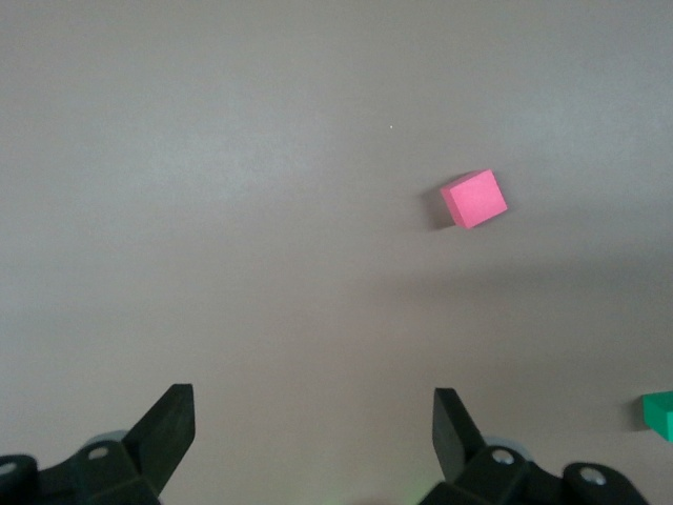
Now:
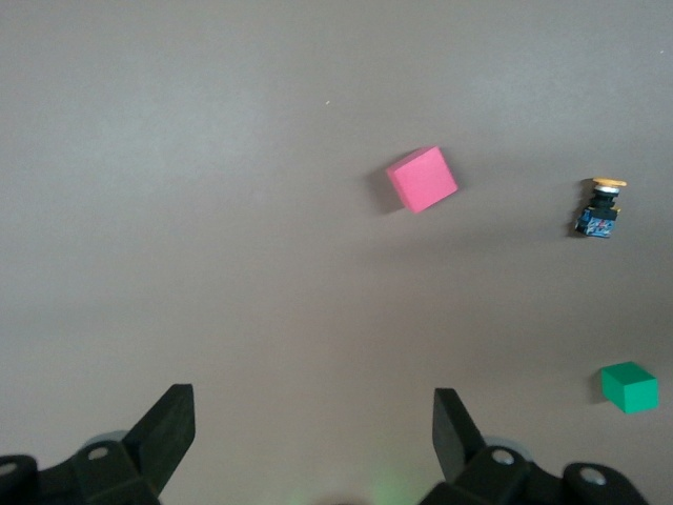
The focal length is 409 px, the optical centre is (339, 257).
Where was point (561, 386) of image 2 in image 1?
[600, 410]
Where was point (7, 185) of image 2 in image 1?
[108, 186]
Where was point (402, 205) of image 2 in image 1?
[453, 222]
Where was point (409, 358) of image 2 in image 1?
[451, 368]
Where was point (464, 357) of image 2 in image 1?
[504, 372]
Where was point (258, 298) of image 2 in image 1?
[313, 300]
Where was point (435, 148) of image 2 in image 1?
[488, 171]
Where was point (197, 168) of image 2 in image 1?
[270, 179]
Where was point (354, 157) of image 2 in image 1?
[412, 176]
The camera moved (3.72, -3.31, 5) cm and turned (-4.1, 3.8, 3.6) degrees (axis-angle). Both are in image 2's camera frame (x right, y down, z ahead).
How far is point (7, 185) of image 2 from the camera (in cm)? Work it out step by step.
In image 1: (108, 186)
Lens distortion: small
With the camera's turn undone = (108, 186) rotated by (4.1, -3.8, -3.6) degrees = (62, 168)
Parallax in x = 62 - 7 = 55 px
Pixels from centre = 62 - 339 = -277 px
Depth = (focal length × move right - pixels from centre × move ahead) / parallax = (409 × 3.72 - (-277) × 5) / 55 = (1521.48 - (-1385)) / 55 = 2906.48 / 55 = 52.8 cm
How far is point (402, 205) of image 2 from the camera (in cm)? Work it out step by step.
In image 1: (453, 222)
Lens distortion: small
With the camera's turn undone = (453, 222) rotated by (4.1, -3.8, -3.6) degrees = (422, 187)
Parallax in x = 422 - 402 = 20 px
Pixels from centre = 422 - 339 = 83 px
Depth = (focal length × move right - pixels from centre × move ahead) / parallax = (409 × 3.72 - 83 × 5) / 20 = (1521.48 - 415) / 20 = 1106.48 / 20 = 55.3 cm
